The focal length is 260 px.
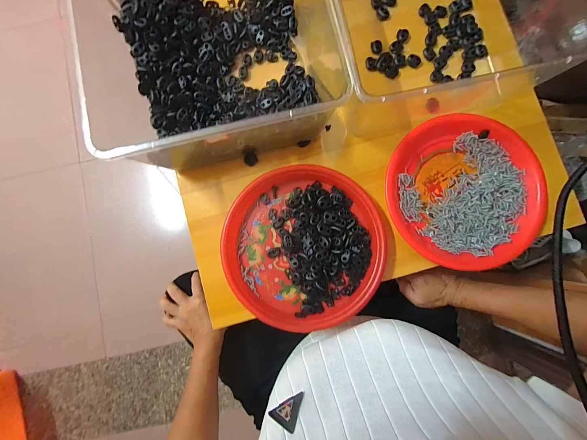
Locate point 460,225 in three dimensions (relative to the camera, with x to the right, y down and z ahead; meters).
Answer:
(0.254, 0.008, 0.398)

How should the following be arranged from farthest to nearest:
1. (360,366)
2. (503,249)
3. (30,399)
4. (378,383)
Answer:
(30,399) > (503,249) > (360,366) > (378,383)

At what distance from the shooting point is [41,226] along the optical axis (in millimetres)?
1228

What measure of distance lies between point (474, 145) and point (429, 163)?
0.239 ft

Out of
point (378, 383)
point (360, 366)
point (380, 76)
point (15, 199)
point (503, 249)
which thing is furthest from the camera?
point (15, 199)

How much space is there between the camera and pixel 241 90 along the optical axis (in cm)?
43.2

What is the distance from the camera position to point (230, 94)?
0.428 metres

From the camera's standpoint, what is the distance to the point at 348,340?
306 mm

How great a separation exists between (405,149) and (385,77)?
0.133 meters

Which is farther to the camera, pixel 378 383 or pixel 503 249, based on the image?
pixel 503 249

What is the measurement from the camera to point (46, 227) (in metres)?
1.243

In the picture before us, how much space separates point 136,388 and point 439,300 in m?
1.002

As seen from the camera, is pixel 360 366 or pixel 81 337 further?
pixel 81 337

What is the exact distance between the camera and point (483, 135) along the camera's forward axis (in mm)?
407

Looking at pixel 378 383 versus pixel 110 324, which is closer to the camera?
pixel 378 383

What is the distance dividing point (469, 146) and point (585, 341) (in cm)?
29.0

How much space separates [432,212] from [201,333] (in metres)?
0.429

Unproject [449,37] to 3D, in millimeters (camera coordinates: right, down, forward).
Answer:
(259, -304, 434)

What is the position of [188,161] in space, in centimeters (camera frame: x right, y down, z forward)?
(-16.8, -9.2, 41.5)

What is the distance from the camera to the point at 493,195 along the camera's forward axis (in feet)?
1.306

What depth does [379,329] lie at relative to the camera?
0.989 ft

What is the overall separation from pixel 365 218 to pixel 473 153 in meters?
0.201

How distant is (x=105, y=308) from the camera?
0.942 m
